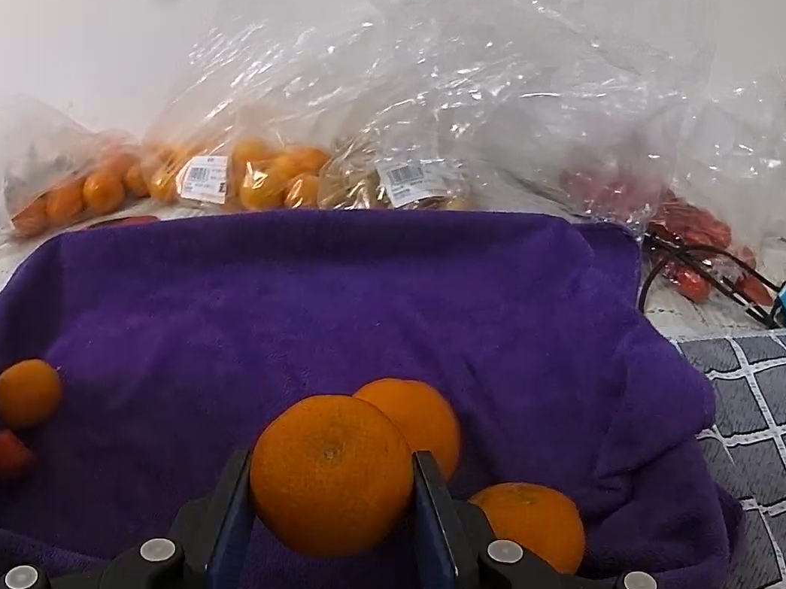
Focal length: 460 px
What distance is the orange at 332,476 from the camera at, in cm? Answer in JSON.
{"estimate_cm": 9.6}
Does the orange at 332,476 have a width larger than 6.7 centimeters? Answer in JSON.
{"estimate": false}
